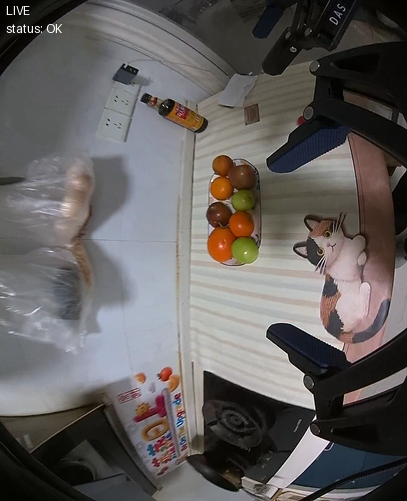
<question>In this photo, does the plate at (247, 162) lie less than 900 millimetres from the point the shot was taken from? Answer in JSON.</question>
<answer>{"answer": true}</answer>
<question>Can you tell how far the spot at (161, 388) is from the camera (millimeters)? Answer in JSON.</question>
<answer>{"answer_mm": 506}</answer>
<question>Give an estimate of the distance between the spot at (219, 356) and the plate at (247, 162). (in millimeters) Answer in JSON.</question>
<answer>{"answer_mm": 553}</answer>
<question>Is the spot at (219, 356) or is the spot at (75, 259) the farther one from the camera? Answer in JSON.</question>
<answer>{"answer": "spot at (219, 356)"}</answer>
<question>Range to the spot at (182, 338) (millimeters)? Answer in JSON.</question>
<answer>{"answer_mm": 575}</answer>
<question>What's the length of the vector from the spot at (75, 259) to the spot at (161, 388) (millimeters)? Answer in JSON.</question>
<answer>{"answer_mm": 503}</answer>
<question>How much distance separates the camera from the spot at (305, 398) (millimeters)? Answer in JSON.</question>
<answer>{"answer_mm": 339}</answer>
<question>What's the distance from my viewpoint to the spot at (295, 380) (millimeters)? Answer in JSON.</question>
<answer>{"answer_mm": 367}</answer>
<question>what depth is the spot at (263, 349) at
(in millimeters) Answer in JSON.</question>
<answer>{"answer_mm": 431}</answer>
